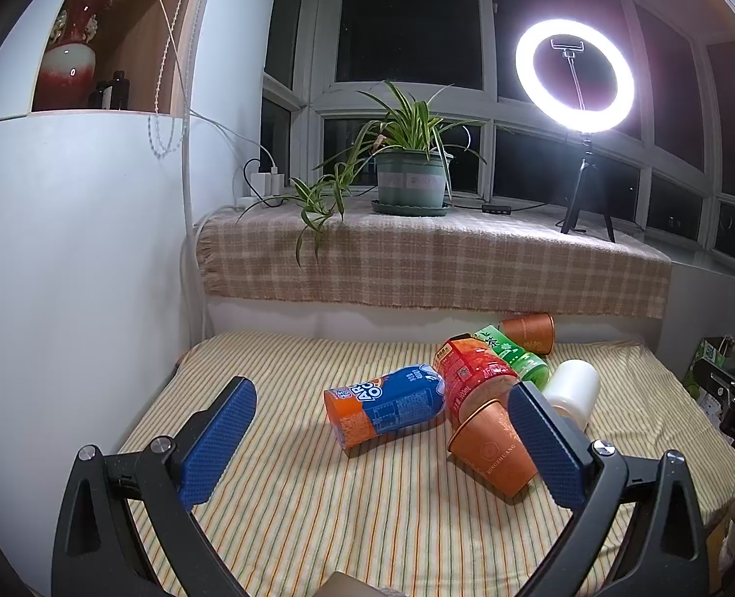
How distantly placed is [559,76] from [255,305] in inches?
29.48

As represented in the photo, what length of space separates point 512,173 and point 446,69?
0.52 m

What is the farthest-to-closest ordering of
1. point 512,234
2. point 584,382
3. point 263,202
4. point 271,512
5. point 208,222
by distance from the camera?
point 263,202 > point 208,222 > point 512,234 > point 584,382 > point 271,512

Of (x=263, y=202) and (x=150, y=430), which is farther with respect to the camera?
(x=263, y=202)

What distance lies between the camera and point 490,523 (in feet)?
0.66

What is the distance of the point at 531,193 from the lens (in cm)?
110.2

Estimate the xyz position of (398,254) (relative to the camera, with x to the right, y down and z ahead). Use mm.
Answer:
(47, -66, 453)

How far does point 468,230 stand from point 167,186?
487 mm

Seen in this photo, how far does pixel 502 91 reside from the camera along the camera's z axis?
938mm

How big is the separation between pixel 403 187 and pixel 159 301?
0.46 metres

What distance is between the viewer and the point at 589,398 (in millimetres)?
261

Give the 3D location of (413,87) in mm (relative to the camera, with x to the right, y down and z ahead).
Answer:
(167, -809, 953)

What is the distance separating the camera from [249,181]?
632 millimetres

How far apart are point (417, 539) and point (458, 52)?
1.43 meters

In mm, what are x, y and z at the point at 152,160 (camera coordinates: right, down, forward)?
(-332, -210, 344)

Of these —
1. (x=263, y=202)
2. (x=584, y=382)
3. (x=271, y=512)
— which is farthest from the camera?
(x=263, y=202)

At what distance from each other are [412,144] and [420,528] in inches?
21.46

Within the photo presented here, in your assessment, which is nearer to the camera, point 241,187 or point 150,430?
point 150,430

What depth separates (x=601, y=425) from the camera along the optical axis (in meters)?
0.29

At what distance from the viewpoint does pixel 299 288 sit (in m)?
0.49

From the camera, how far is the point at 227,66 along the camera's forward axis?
0.45m

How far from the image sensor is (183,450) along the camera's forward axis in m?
0.06

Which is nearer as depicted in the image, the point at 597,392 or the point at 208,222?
the point at 597,392
